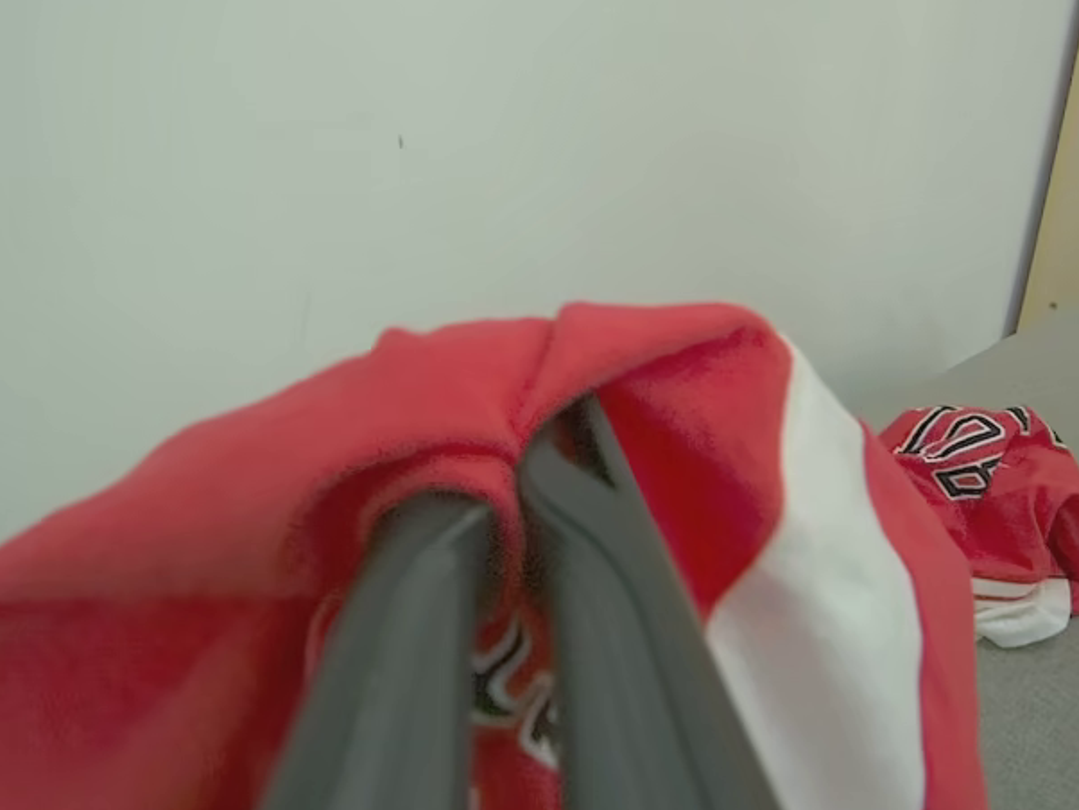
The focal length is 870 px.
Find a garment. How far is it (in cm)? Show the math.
Pixel: (992, 466)
Edge pixels: (961, 407), (1068, 622)
Size in the image = √((1068 - 961)² + (622 - 407)²) = 240 px
Actual size ≈ 13.5 cm
Depth = focal length · actual size / size in the image = 870 · 13.5 / 240 = 48.9 cm
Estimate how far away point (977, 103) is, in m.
1.342
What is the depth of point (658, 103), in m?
0.843
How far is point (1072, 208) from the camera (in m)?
1.503
